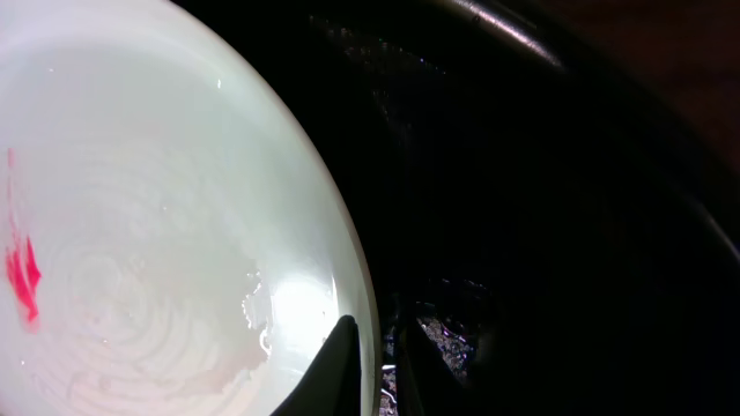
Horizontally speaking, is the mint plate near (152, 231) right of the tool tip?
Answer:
No.
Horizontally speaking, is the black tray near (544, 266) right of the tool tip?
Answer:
Yes.
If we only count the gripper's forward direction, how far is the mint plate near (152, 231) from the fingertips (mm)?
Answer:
Approximately 34 mm.
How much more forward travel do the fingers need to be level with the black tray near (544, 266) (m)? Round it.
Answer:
Approximately 0.01 m.
